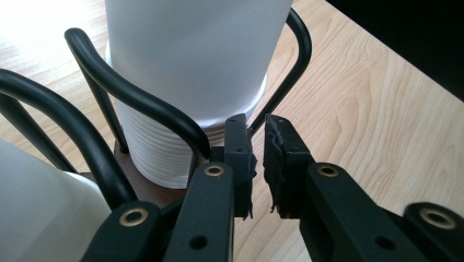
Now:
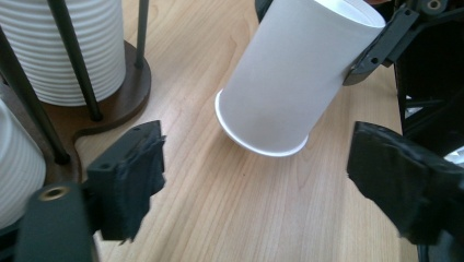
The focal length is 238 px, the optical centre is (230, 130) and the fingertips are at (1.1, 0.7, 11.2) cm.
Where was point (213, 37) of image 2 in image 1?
[318, 117]
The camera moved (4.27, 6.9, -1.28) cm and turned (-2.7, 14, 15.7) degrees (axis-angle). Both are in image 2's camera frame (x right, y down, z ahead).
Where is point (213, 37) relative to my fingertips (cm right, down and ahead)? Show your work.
In image 1: (318, 117)
Lens distortion: small
Corrected for the turn = (318, 117) rotated by (2.7, -14, -15.7) degrees = (249, 92)
Parallax in y = 92 - 37 = 55 px
Pixels from centre = 92 - 130 = -38 px
Depth = (focal length × move down - pixels from centre × move ahead) / parallax = (238 × 6.9 - (-38) × (-1.28)) / 55 = (1642.2 - 48.64) / 55 = 1593.56 / 55 = 29.0 cm
Right of the camera = (x - centre x) × depth / focal length = (213 - 230) × 29.0 / 238 = -2.1 cm
Down from the camera = (y - centre y) × depth / focal length = (37 - 130) × 29.0 / 238 = -11.3 cm
Offset = (right, down, depth) - fingertips = (-2.1, -11.3, 29.0) - (1.1, 0.7, 11.2) = (-3.2, -12.0, 17.8) cm
Between the fingers? no
